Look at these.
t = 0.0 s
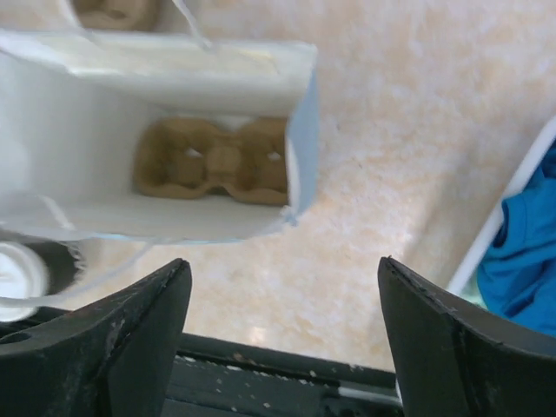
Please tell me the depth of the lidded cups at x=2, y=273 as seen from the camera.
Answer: 16.6 in
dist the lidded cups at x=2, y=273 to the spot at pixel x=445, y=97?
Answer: 21.7 in
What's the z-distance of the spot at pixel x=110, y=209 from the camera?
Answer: 13.1 in
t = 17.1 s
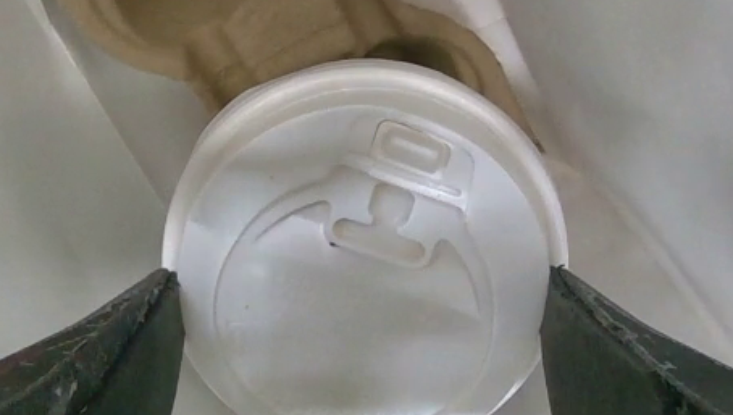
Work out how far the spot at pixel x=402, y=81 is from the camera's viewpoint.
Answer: 5.1 in
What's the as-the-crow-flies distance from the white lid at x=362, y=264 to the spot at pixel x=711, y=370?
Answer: 2.7 in
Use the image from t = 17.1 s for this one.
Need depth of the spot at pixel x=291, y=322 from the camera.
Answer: 5.7 in
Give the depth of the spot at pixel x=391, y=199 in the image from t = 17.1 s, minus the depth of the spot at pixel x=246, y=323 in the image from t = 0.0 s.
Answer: -14.6 in
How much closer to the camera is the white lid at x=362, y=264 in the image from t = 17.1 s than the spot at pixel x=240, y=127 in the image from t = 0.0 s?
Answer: 13.8 in
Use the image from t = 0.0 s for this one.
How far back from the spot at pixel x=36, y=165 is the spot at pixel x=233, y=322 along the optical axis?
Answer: 8.5 in
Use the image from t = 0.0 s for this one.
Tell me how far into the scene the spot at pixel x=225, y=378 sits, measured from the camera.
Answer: 20.3 in
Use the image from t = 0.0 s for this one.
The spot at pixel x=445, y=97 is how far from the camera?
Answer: 17.9 in
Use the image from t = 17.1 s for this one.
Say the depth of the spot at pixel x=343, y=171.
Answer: 5.3 in
